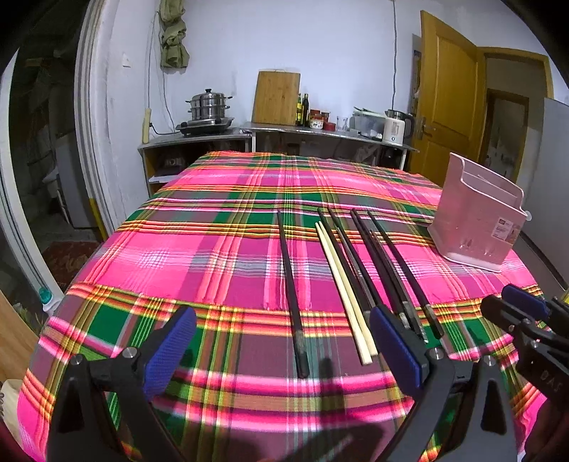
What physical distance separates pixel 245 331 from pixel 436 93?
6.038ft

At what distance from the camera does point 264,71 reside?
123.3cm

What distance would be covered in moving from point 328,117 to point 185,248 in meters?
1.629

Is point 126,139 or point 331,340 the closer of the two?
point 331,340

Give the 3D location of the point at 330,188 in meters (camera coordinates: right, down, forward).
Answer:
(0.093, -0.104, 0.393)

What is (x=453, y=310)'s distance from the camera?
0.563ft

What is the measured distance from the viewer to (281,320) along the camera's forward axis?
0.171 m

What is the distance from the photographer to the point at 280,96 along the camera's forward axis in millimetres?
1320

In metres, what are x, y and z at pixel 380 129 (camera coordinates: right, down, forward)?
(0.705, -0.819, 1.286)

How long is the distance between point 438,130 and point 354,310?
1743 millimetres

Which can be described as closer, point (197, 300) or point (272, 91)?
point (197, 300)

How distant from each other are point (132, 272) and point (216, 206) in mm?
170

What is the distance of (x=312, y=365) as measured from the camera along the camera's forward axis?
13.9 cm

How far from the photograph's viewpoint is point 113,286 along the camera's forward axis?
17.6 centimetres

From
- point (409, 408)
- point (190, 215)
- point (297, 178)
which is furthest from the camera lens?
point (297, 178)

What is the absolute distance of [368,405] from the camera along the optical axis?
0.364ft

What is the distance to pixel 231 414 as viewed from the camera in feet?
0.344

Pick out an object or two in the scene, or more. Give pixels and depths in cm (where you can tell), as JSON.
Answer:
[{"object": "plaid tablecloth", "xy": [213, 256], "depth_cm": 22.8}, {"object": "pink utensil holder", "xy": [477, 217]}]
